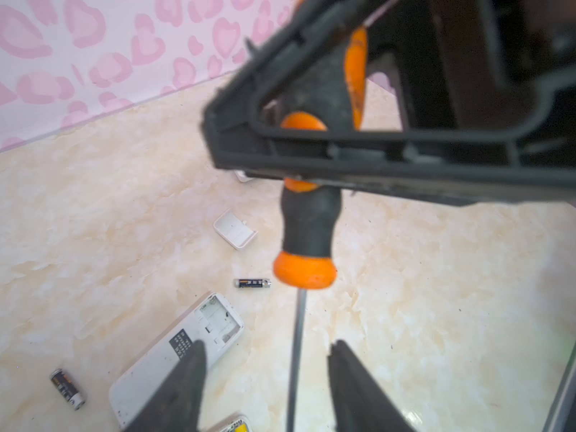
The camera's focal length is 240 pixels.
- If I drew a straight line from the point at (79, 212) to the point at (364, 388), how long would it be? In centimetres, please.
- Around 40.4 cm.
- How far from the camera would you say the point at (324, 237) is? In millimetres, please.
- Around 70 mm.
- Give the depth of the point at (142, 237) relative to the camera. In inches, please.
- Around 12.3 in.
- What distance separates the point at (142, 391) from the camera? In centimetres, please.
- Around 21.4 cm.
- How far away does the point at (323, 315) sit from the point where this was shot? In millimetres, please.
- Around 295 mm.
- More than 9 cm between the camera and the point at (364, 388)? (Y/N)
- N.
